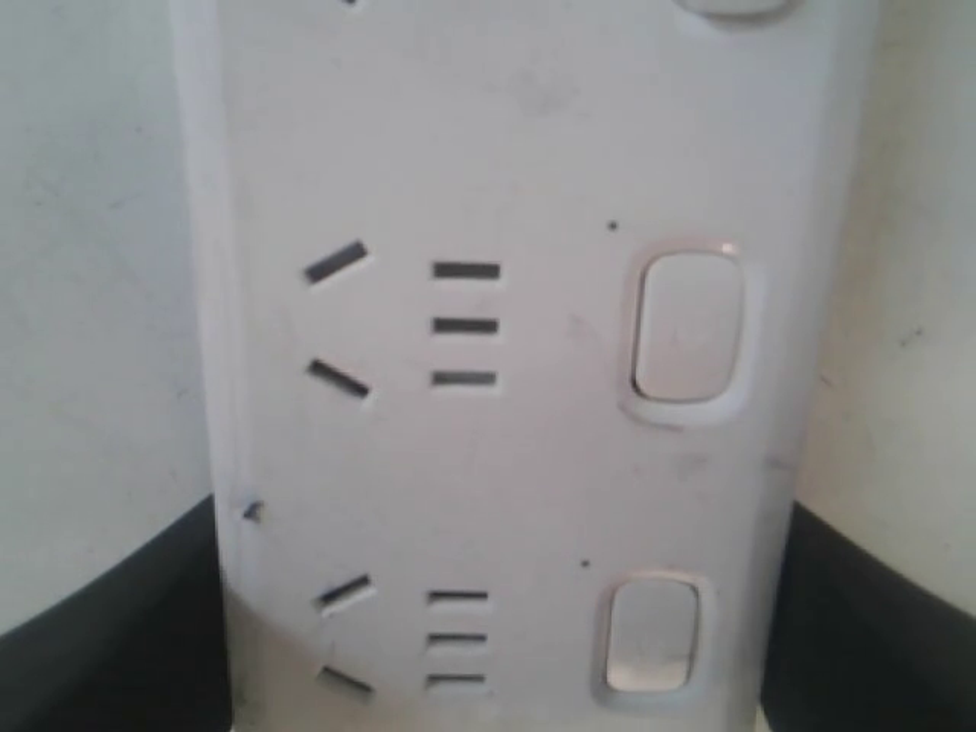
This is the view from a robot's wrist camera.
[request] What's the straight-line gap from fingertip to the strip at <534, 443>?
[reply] 0.049 metres.
